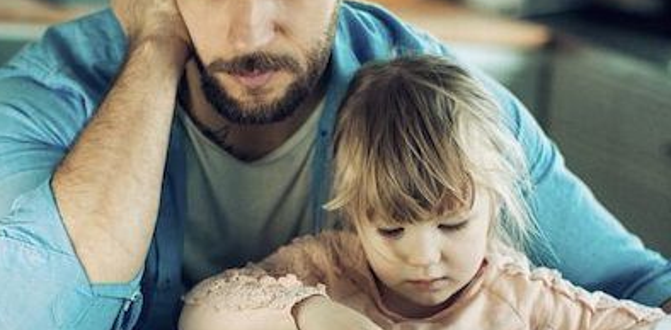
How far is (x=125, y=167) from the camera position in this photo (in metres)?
1.57

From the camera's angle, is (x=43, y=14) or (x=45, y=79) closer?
(x=45, y=79)

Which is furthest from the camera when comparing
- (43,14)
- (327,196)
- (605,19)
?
(605,19)

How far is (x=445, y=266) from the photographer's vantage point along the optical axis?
1588mm

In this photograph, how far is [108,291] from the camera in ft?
5.00

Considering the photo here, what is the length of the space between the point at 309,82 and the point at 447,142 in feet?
0.91

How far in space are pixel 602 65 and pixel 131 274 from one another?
1866 millimetres

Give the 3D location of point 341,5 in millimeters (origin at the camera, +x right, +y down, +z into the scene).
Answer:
(7, -194, 1924)

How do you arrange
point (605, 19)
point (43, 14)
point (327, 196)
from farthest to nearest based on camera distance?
point (605, 19)
point (43, 14)
point (327, 196)

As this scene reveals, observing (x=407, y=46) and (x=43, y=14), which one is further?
(x=43, y=14)

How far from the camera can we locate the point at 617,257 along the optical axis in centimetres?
177

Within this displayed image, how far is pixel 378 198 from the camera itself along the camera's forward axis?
5.22 ft

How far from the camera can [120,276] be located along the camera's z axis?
153 centimetres

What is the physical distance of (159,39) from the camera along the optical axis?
5.66ft

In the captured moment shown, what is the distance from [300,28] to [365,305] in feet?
1.15

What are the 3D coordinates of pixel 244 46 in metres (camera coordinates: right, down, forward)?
(-0.10, -0.13, 1.74)

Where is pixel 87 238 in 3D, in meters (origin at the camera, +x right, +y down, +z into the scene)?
(-0.24, 0.07, 1.52)

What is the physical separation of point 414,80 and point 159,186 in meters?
0.29

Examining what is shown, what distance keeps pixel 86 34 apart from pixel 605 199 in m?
1.67

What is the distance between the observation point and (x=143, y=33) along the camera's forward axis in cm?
175

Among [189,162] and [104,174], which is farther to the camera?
[189,162]

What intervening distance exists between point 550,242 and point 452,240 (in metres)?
0.22

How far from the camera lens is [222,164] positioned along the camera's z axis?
1.86 meters
